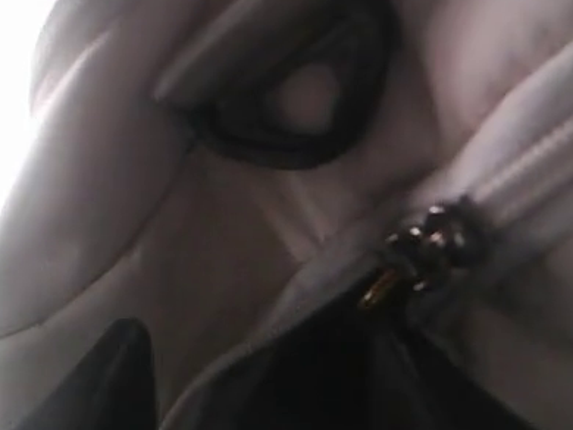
- Camera distance of point (87, 46) (centimeters)? Number only.
= 13.0
- Distance of point (181, 113) from the lens (centimeters)? Number only.
= 14.1
- What's the distance to point (121, 259) from the camera position (centimeters)? Number only.
= 14.0
- How much extra distance from the camera does point (138, 3) have compared with point (116, 421) (centimeters)? Number only.
= 3.2
- How far does the camera sit from point (113, 60) (centimeters)? Number only.
= 13.0
- please estimate depth for point (316, 55)
Measure in centimeters. Number only.
= 12.9
- How far is point (113, 60) located from point (138, 3) (centimeters)? Number only.
= 1.1
